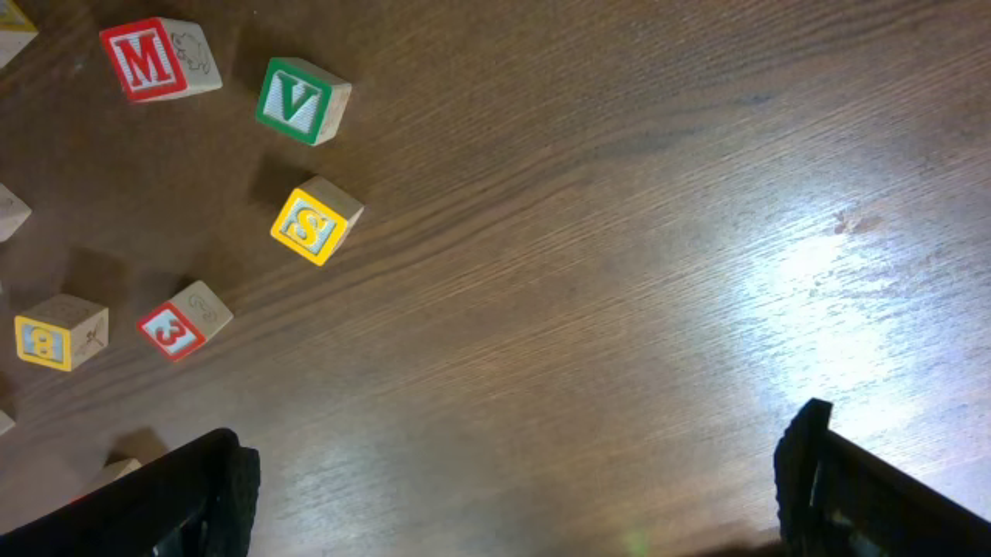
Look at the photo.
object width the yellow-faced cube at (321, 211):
32 mm
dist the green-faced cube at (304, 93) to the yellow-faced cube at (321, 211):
55 mm
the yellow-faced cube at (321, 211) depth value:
247 mm
